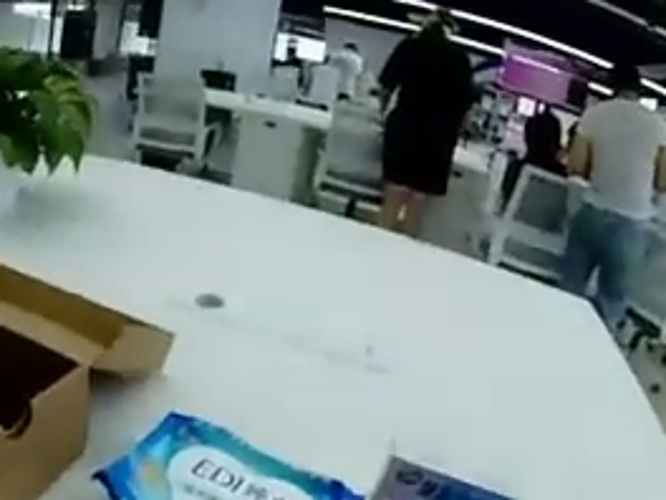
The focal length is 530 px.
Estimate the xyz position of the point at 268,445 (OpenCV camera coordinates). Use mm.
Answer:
(-52, 173, 450)

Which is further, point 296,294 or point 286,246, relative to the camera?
point 286,246

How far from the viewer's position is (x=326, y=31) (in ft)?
19.425

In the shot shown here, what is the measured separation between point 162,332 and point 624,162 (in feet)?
7.240

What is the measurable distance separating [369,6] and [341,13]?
1.124 ft

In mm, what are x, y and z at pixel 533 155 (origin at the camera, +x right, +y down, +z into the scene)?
(1110, -513, 2745)

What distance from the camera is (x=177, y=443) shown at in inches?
14.66

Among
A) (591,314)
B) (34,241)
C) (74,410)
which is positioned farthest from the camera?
(591,314)

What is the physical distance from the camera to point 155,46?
5243 mm

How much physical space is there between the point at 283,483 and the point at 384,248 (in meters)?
0.759

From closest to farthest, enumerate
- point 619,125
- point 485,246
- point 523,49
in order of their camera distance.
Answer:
point 619,125, point 485,246, point 523,49

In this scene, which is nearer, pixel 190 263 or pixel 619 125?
pixel 190 263

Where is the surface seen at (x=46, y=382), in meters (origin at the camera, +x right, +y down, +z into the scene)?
(-0.210, 0.099, 0.347)

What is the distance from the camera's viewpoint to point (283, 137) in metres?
3.311

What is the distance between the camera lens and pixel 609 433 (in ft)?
2.052

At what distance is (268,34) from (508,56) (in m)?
3.065

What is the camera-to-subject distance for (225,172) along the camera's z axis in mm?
3689

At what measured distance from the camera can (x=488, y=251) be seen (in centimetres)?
269.5

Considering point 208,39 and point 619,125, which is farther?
point 208,39

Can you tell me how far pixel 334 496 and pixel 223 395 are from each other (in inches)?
7.14

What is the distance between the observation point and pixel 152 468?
1.108ft

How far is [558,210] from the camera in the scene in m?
2.507

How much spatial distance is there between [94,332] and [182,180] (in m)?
0.792
